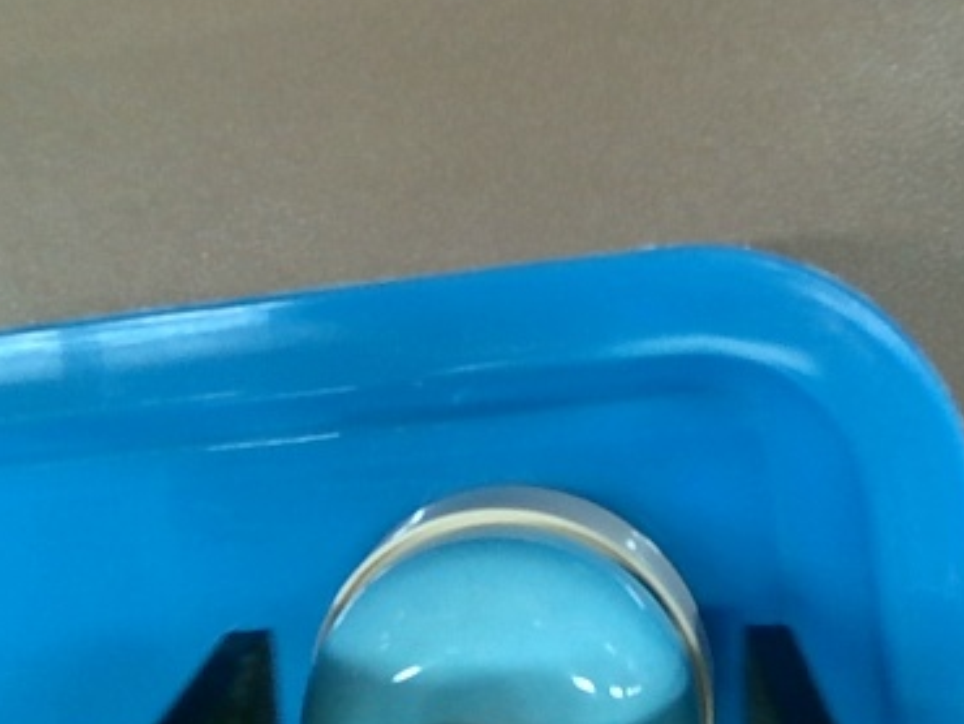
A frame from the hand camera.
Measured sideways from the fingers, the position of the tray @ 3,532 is 3.6 inches left.
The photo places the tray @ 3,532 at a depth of 7.0 inches.
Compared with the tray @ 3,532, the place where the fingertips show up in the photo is lower.
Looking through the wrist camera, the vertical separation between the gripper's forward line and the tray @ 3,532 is 0.6 inches up.
